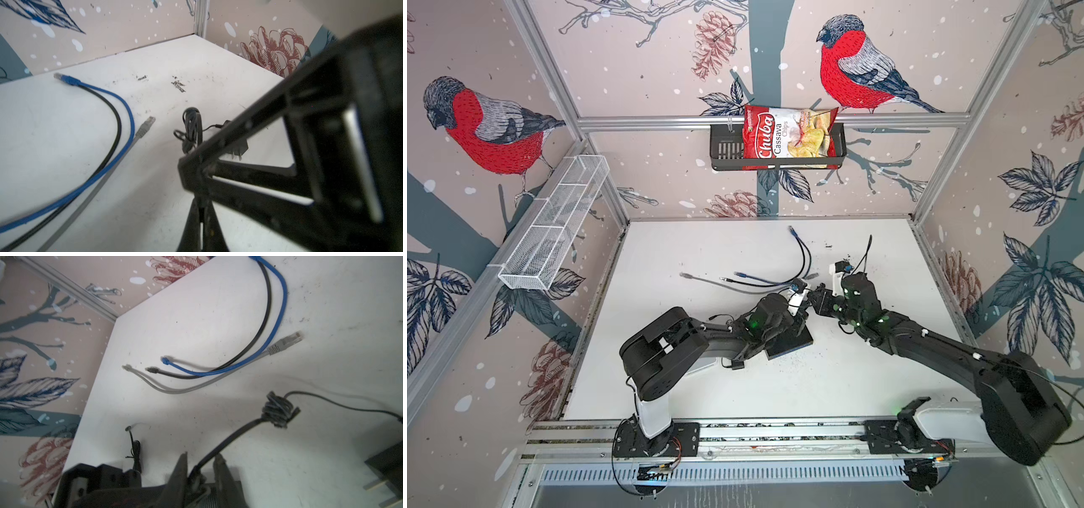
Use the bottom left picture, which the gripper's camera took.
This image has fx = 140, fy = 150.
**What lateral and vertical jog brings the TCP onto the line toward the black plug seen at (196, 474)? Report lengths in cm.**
0.2 left; 0.9 down

